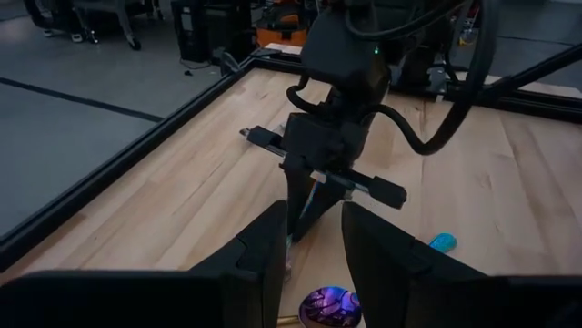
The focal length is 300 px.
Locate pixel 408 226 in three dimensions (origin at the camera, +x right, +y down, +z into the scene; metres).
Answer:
(0.137, 0.071, 0.348)

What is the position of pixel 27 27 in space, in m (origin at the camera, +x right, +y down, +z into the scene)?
(-3.234, -1.691, 3.564)

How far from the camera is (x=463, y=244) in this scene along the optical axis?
330 mm

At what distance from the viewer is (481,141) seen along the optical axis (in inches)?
19.29

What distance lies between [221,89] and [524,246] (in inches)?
21.47

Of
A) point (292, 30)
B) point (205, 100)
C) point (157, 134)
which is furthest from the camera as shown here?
point (292, 30)

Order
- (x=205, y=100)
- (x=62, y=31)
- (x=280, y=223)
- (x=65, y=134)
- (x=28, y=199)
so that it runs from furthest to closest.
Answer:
(x=62, y=31) > (x=65, y=134) > (x=28, y=199) > (x=205, y=100) > (x=280, y=223)

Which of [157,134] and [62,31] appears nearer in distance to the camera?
[157,134]

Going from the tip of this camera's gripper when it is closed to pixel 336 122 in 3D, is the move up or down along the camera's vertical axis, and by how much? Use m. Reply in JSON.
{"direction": "up", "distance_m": 0.060}

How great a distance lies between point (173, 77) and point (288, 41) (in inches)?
42.87

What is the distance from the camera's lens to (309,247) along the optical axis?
0.322m

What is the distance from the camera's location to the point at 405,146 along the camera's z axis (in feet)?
1.553

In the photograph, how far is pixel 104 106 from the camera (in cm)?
222.4

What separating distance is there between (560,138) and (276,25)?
2.345 meters

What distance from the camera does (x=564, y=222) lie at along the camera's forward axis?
360 millimetres

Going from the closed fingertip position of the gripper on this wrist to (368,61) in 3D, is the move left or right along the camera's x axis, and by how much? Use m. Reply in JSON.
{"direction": "right", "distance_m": 0.048}

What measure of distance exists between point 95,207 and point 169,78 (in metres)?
2.578

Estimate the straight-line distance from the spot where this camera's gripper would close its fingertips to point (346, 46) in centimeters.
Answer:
16.9

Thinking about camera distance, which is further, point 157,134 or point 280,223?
point 157,134

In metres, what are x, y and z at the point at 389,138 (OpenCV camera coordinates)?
(0.161, -0.048, 0.491)

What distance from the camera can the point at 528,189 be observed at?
15.91 inches

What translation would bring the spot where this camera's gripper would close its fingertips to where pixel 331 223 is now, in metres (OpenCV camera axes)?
(0.035, 0.048, 0.239)

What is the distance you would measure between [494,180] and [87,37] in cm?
409.4

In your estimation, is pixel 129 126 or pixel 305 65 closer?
pixel 305 65

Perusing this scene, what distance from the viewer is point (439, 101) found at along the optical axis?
0.596 m

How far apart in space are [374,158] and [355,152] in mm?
186

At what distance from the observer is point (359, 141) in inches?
10.65
